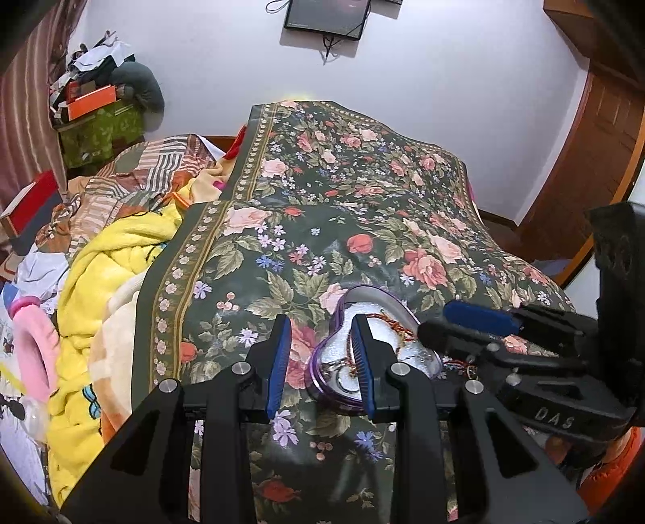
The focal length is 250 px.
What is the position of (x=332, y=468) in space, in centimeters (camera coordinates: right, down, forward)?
(0.6, 13.5, 11.8)

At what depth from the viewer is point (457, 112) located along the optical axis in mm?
1203

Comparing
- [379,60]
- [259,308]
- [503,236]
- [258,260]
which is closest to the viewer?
[259,308]

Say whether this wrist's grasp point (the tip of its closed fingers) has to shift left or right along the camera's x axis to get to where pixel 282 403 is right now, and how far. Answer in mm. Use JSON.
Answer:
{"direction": "left", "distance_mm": 28}

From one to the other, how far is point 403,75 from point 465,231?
3.565ft

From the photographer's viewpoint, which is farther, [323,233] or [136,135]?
[136,135]

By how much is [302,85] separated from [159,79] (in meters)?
0.879

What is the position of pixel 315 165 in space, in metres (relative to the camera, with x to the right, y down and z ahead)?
(-0.019, -0.210, 0.528)

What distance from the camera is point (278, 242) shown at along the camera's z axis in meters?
0.249

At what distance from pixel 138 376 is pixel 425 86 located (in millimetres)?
1655

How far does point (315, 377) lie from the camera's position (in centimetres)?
14.6

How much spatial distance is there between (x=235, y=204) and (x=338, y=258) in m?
0.148

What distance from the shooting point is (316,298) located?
220 millimetres

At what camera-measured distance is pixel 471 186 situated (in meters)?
1.626

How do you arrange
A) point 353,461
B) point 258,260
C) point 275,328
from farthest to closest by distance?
1. point 258,260
2. point 353,461
3. point 275,328

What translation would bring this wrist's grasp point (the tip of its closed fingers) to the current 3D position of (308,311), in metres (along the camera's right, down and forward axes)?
(-0.012, 0.010, 0.078)

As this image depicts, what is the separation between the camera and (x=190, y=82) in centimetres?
98.8

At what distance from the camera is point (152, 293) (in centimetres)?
18.1

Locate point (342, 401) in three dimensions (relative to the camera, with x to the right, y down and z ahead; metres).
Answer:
(0.012, 0.090, 0.139)

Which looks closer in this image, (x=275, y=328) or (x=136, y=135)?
(x=275, y=328)

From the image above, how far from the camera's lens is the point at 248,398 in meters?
0.066

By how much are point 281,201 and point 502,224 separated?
2.291 meters

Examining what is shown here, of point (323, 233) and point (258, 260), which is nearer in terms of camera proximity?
point (258, 260)

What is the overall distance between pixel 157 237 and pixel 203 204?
91mm

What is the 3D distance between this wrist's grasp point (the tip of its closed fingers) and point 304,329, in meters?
0.068

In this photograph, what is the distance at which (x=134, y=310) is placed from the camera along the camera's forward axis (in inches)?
7.00

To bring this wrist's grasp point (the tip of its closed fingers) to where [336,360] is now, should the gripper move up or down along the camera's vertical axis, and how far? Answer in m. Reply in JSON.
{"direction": "down", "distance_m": 0.035}
